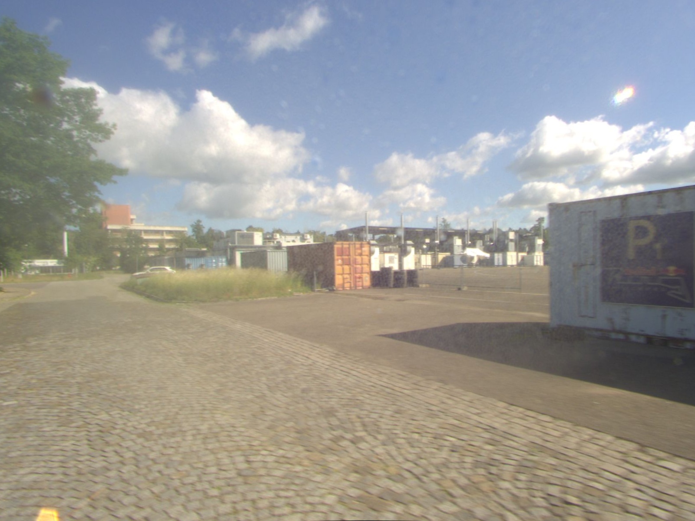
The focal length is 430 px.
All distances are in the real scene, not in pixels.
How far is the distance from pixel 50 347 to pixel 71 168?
2479 centimetres

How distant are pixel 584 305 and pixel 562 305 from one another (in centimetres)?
50

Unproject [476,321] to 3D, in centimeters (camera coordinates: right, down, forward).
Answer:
(316, 144, 1024)

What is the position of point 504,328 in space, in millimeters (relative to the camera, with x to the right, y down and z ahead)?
(3442, 1424, 9180)

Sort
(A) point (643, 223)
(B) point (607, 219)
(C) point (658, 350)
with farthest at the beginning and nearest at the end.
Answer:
1. (B) point (607, 219)
2. (A) point (643, 223)
3. (C) point (658, 350)

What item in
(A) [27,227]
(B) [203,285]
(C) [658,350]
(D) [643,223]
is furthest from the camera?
(A) [27,227]

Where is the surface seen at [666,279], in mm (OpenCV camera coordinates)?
(5317, 306, 6875)

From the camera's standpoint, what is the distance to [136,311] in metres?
15.2

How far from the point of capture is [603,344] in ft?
23.7

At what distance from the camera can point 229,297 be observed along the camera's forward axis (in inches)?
759

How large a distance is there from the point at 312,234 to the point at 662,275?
197 feet

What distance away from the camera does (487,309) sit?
12947mm

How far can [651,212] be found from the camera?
7.12m

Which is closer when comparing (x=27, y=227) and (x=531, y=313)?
(x=531, y=313)

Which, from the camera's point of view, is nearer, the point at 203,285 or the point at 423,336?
the point at 423,336

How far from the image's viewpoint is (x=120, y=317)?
504 inches

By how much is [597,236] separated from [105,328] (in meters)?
11.2

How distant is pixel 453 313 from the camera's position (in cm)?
1203

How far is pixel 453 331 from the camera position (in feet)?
30.0

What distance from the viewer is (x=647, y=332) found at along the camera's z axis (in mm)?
7135

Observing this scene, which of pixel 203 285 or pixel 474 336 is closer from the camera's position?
pixel 474 336

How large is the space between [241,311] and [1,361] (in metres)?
7.39

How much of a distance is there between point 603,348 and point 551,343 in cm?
84
